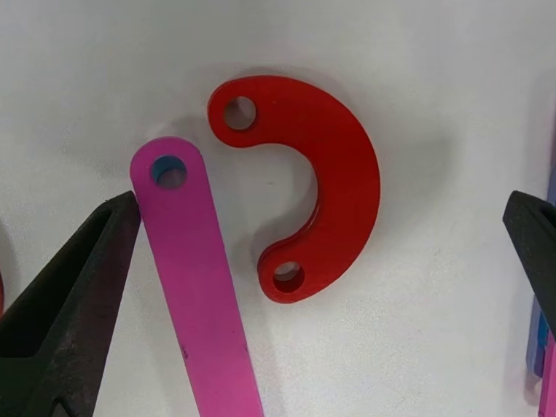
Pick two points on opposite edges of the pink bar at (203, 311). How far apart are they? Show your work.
True size: about 1.9 cm
Opposite edges: (172, 319), (237, 303)
Apparent size = sqrt((237 - 172)^2 + (319 - 303)^2) = 67 px
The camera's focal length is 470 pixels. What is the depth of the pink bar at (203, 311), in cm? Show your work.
Depth = focal length * true size / apparent size = 470 * 1.9 / 67 = 13.3 cm
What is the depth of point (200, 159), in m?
0.126
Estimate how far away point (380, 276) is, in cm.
16.1
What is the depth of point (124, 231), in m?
0.110
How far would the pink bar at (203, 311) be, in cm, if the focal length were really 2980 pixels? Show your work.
Depth = focal length * true size / apparent size = 2980 * 1.9 / 67 = 84.5 cm
